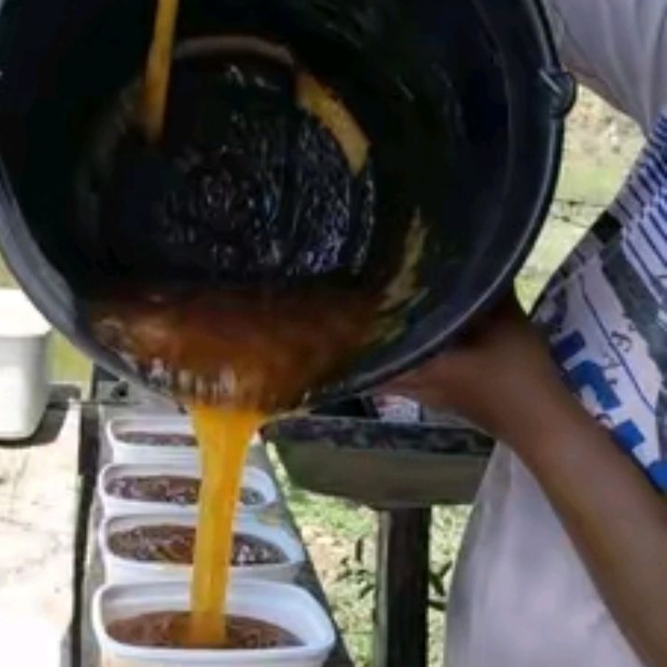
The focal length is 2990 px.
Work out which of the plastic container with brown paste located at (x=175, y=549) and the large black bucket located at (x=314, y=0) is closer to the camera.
large black bucket
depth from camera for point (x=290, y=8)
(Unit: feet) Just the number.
4.9
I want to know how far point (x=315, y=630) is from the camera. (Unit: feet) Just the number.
5.3
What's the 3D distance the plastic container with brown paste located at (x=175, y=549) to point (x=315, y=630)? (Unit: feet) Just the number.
0.6
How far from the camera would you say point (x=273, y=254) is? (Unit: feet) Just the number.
4.8
